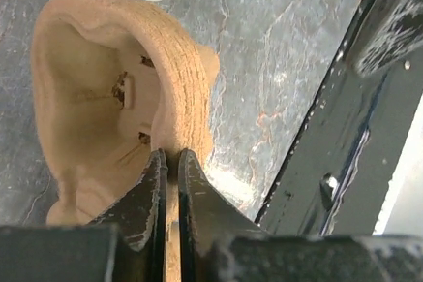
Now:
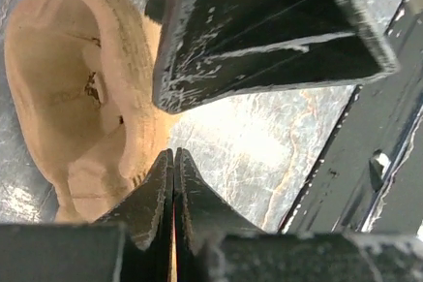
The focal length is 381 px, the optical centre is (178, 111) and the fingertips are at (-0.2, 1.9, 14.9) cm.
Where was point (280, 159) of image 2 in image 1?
[240, 182]
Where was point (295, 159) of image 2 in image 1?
[254, 182]
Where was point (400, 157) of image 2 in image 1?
[347, 179]
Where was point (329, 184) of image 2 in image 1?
[285, 205]
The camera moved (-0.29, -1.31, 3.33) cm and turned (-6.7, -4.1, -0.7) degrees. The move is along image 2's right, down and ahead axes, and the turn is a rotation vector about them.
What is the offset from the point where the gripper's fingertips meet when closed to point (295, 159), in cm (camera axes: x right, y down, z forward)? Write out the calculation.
Match in image 1: (254, 182)
Lens distortion: small
Corrected for the turn = (254, 182) rotated by (6.7, 4.1, 0.7) degrees = (281, 139)
Parallax in y = 139 - 159 = -20 px
Pixels from centre = 139 - 111 = 28 px
Depth = (focal length * move down - pixels from centre * move ahead) / parallax = (381 * (-1.31) - 28 * 3.33) / (-20) = (-499.11 - 93.24) / (-20) = -592.35 / (-20) = 29.6 cm
Right of the camera = (x - centre x) * depth / focal length = (295 - 178) * 29.6 / 381 = 9.1 cm
Down from the camera = (y - centre y) * depth / focal length = (159 - 111) * 29.6 / 381 = 3.7 cm
From the fingertips = (right, down, depth) - fingertips = (9.1, 3.7, 29.6) - (-0.2, 1.9, 14.9) = (9.3, 1.8, 14.7) cm
Between the fingers? no
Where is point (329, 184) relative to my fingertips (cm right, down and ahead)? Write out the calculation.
Match in image 1: (285, 205)
Lens distortion: small
Corrected for the turn = (285, 205) rotated by (6.7, 4.1, 0.7) degrees = (311, 162)
Parallax in y = 162 - 184 = -22 px
Pixels from centre = 162 - 111 = 51 px
Depth = (focal length * move down - pixels from centre * move ahead) / parallax = (381 * (-1.31) - 51 * 3.33) / (-22) = (-499.11 - 169.83) / (-22) = -668.94 / (-22) = 30.4 cm
Right of the camera = (x - centre x) * depth / focal length = (329 - 178) * 30.4 / 381 = 12.0 cm
Down from the camera = (y - centre y) * depth / focal length = (184 - 111) * 30.4 / 381 = 5.8 cm
From the fingertips = (right, down, depth) - fingertips = (12.0, 5.8, 30.4) - (-0.2, 1.9, 14.9) = (12.2, 3.9, 15.5) cm
Between the fingers? no
